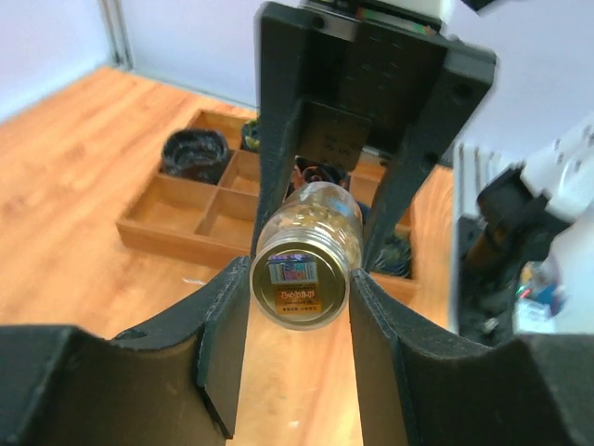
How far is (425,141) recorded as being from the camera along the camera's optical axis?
161mm

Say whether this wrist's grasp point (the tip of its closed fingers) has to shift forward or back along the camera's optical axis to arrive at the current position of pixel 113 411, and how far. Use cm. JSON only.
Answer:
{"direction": "back", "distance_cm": 10.0}

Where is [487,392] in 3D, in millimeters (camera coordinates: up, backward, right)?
(-20, -44, 23)

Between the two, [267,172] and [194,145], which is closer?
[267,172]

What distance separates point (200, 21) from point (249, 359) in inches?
25.30

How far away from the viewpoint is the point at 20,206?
454 mm

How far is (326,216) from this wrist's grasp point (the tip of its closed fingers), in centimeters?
2.9

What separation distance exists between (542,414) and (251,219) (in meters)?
0.462

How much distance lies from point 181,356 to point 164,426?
1.3cm

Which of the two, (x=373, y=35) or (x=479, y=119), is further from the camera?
(x=479, y=119)

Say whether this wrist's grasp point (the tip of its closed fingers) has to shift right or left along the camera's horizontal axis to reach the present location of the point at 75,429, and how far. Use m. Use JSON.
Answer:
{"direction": "left", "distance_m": 0.025}

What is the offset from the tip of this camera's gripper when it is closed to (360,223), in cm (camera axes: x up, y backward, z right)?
(2.0, -3.7, 3.0)

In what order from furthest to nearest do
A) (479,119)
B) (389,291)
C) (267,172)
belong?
(479,119) → (389,291) → (267,172)

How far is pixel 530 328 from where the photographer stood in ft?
1.434

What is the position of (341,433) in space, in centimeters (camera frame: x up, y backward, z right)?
(-19.1, -33.1, 3.5)

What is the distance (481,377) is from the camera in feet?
0.146

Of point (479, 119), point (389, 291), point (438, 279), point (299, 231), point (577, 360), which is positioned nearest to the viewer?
point (577, 360)

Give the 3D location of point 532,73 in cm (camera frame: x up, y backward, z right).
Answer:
(25.5, -60.0, 38.5)

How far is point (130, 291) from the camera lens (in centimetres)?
39.8

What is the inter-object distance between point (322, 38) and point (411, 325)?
0.133 metres

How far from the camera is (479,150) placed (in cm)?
71.1

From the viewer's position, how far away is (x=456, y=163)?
2.182 ft

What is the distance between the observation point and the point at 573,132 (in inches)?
13.71

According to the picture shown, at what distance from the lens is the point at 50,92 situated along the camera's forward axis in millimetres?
641

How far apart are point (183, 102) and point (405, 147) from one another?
0.601m
